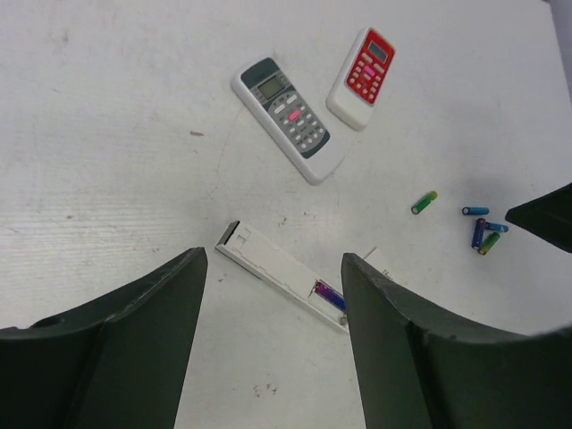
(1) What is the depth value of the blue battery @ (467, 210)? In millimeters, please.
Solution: Roughly 457 millimeters.
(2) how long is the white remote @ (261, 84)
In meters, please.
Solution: Roughly 0.129 meters.
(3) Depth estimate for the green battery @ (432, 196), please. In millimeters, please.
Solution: Roughly 424 millimeters.
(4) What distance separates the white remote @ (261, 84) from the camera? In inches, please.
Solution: Roughly 13.1 inches.
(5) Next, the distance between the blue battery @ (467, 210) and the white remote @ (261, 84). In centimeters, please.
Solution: Roughly 31.2 centimeters.
